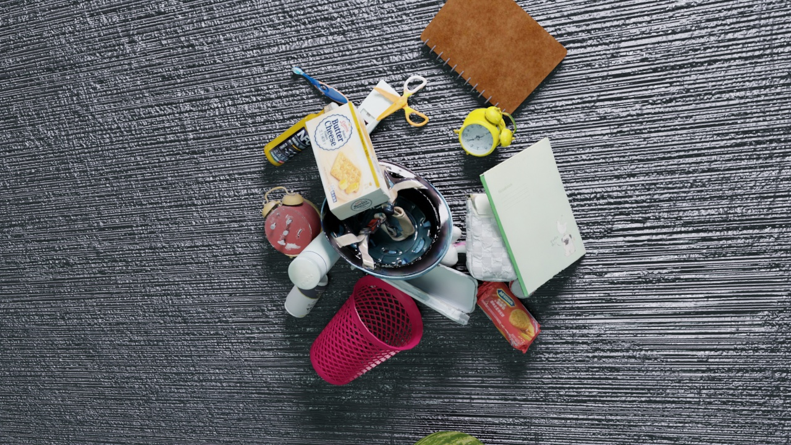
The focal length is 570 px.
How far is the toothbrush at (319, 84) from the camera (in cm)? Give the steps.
Opposite edges: (291, 68), (346, 102)
Real size across the line of sight ≈ 13.3 cm
Apparent size = √((346 - 291)² + (102 - 68)²) = 65 px
Distance = focal length × real size / apparent size = 570 × 13.3 / 65 = 116.6 cm
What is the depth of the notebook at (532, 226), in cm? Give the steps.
Opposite edges: (514, 155), (557, 274)
Real size across the line of sight ≈ 24.1 cm
Apparent size = √((557 - 514)² + (274 - 155)²) = 127 px
Distance = focal length × real size / apparent size = 570 × 24.1 / 127 = 108.2 cm
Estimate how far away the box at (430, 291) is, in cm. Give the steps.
Opposite edges: (384, 279), (465, 325)
Real size across the line of sight ≈ 19.7 cm
Apparent size = √((465 - 384)² + (325 - 279)²) = 93 px
Distance = focal length × real size / apparent size = 570 × 19.7 / 93 = 120.7 cm
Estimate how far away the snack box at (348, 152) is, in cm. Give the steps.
Opposite edges: (326, 111), (363, 211)
Real size across the line of sight ≈ 20.3 cm
Apparent size = √((363 - 326)² + (211 - 111)²) = 107 px
Distance = focal length × real size / apparent size = 570 × 20.3 / 107 = 108.1 cm
